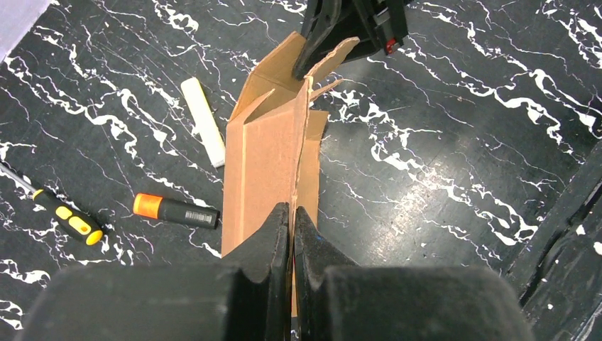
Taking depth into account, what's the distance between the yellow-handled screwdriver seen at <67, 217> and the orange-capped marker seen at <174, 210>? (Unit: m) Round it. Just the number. 0.13
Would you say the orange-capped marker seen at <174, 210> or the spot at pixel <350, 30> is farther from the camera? orange-capped marker seen at <174, 210>
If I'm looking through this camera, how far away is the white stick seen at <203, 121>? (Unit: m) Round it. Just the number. 0.39
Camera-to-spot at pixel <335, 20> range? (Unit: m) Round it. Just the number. 0.22
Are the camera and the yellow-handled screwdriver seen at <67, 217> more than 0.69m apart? No
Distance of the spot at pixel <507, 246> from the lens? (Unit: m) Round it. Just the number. 0.36
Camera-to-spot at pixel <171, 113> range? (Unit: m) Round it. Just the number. 0.41
